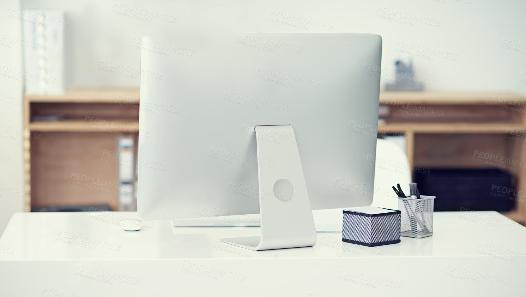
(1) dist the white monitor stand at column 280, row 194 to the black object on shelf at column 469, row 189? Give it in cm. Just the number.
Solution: 175.5
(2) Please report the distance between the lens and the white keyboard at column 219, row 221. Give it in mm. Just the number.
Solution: 1865
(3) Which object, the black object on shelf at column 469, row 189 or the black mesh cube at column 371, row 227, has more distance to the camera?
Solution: black object on shelf
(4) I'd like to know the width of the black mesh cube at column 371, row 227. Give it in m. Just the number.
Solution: 0.084
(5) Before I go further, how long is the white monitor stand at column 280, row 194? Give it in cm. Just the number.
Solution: 26.1
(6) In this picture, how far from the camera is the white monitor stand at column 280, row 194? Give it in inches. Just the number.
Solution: 65.5
